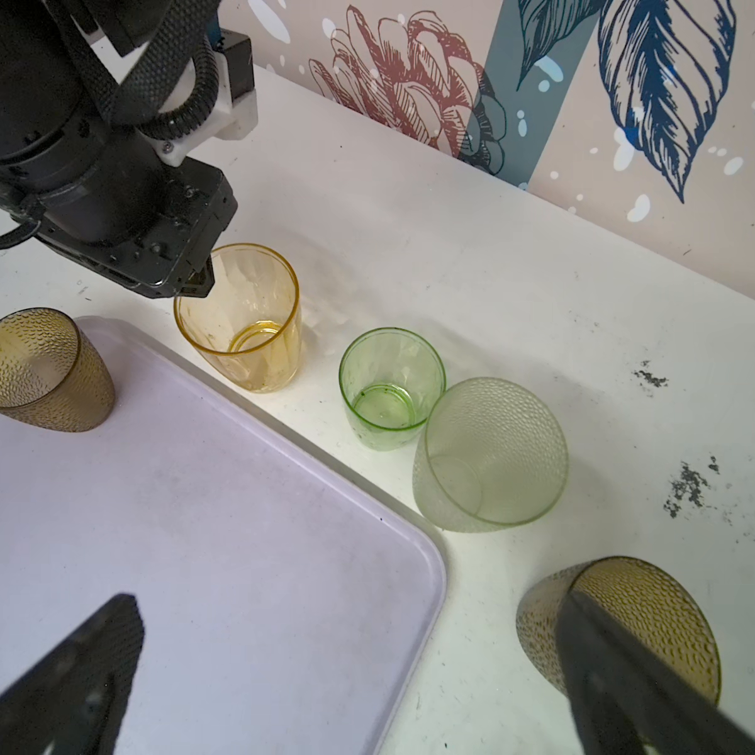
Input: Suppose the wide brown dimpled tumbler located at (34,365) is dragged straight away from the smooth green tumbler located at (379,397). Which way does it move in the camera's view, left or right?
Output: left
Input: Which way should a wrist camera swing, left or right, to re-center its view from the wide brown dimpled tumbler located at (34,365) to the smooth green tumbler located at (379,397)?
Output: right
